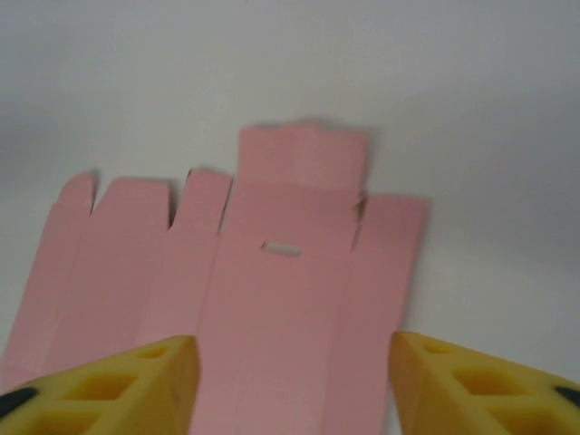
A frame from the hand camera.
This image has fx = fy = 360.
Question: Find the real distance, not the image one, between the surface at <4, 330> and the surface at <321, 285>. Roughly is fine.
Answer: ~293 millimeters.

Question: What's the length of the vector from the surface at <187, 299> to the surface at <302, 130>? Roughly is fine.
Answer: ~147 millimeters.

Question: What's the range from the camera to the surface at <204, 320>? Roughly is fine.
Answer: ~247 millimeters.

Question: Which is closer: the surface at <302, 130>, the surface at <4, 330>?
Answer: The surface at <302, 130>.

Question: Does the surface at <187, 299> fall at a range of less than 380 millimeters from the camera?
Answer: Yes.

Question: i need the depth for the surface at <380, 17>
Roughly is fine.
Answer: ~252 millimeters.

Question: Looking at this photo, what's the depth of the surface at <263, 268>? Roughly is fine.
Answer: ~241 millimeters.

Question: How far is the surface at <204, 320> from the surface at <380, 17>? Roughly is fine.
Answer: ~249 millimeters.

